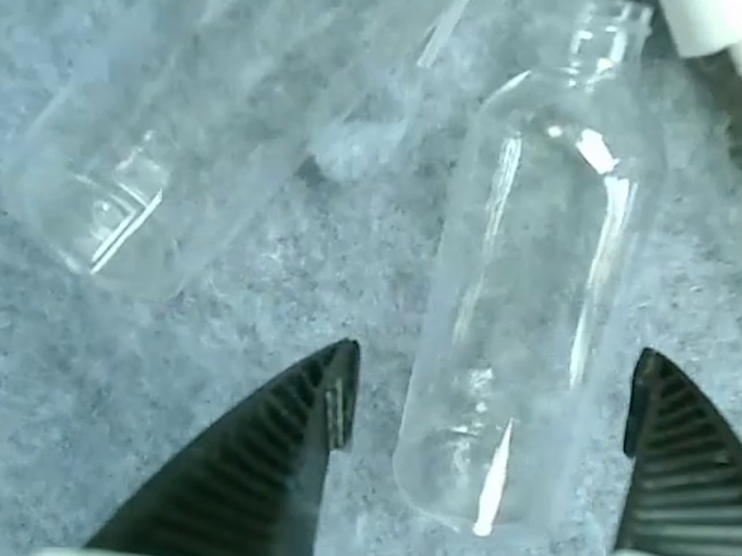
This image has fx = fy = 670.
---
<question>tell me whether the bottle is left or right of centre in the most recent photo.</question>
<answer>right</answer>
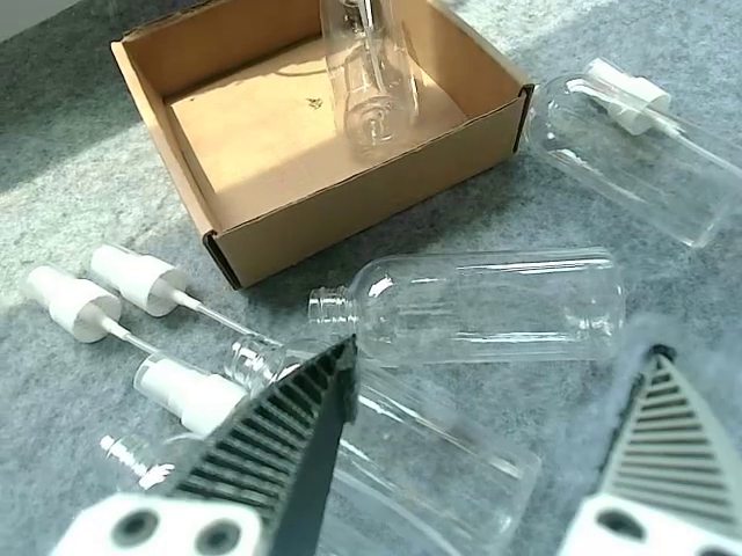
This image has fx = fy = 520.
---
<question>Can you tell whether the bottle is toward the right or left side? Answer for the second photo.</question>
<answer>right</answer>
